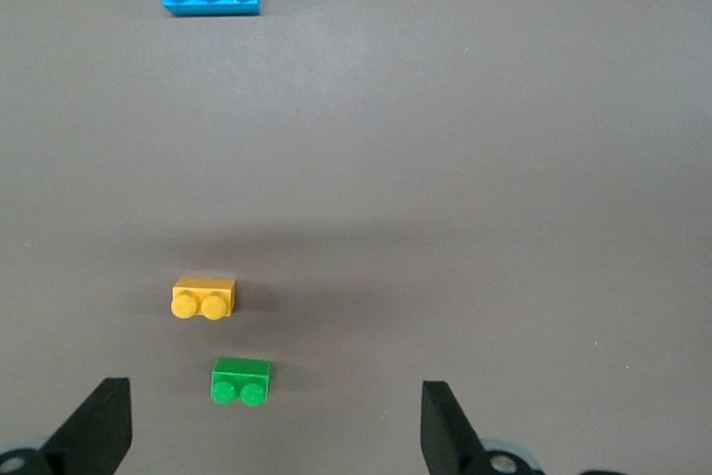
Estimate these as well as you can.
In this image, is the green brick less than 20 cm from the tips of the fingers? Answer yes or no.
no
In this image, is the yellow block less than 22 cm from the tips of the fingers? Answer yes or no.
no
